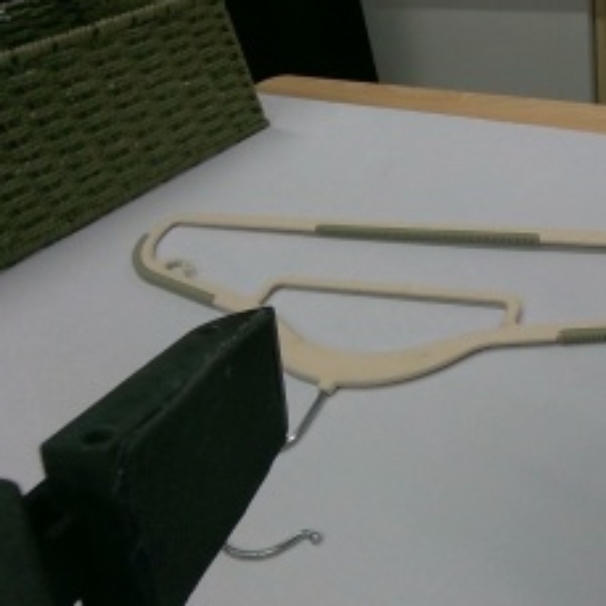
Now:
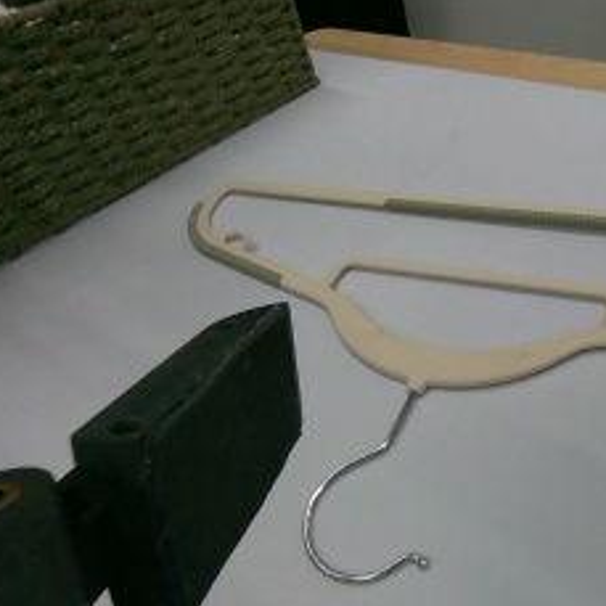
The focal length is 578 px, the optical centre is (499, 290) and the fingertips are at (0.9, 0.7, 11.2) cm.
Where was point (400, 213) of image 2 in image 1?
[330, 236]
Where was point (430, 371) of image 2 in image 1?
[339, 373]
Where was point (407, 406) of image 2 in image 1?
[317, 404]
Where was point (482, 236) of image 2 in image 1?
[402, 254]
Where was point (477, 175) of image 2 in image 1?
[404, 201]
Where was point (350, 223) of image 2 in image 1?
[283, 248]
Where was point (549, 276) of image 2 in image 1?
[456, 286]
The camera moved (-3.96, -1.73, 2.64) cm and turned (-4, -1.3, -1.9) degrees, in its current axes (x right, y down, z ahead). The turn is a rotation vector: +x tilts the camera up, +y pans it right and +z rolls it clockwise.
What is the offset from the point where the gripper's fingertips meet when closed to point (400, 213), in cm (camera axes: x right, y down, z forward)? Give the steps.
Match in image 1: (330, 236)
Lens distortion: small
Corrected for the turn = (330, 236) rotated by (4, 1.3, 1.9) degrees = (345, 190)
Disparity in x = 345 - 400 = -55 px
Pixels from centre = 345 - 499 = -154 px
Depth = (focal length * move right - pixels from centre * move ahead) / disparity = (578 * (-3.96) - (-154) * 2.64) / (-55) = (-2288.88 - (-406.56)) / (-55) = -1882.32 / (-55) = 34.2 cm
Right of the camera = (x - centre x) * depth / focal length = (400 - 499) * 34.2 / 578 = -5.9 cm
Down from the camera = (y - centre y) * depth / focal length = (213 - 290) * 34.2 / 578 = -4.6 cm
From the fingertips = (right, down, depth) - fingertips = (-5.9, -4.6, 34.2) - (0.9, 0.7, 11.2) = (-6.8, -5.3, 23.0) cm
Between the fingers? no
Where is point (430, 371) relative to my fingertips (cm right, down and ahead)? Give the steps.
Match in image 1: (339, 373)
Lens distortion: small
Corrected for the turn = (339, 373) rotated by (4, 1.3, 1.9) degrees = (352, 327)
Disparity in x = 352 - 430 = -78 px
Pixels from centre = 352 - 499 = -147 px
Depth = (focal length * move right - pixels from centre * move ahead) / disparity = (578 * (-3.96) - (-147) * 2.64) / (-78) = (-2288.88 - (-388.08)) / (-78) = -1900.8 / (-78) = 24.4 cm
Right of the camera = (x - centre x) * depth / focal length = (430 - 499) * 24.4 / 578 = -2.9 cm
Down from the camera = (y - centre y) * depth / focal length = (371 - 290) * 24.4 / 578 = 3.4 cm
From the fingertips = (right, down, depth) - fingertips = (-2.9, 3.4, 24.4) - (0.9, 0.7, 11.2) = (-3.8, 2.7, 13.2) cm
Between the fingers? no
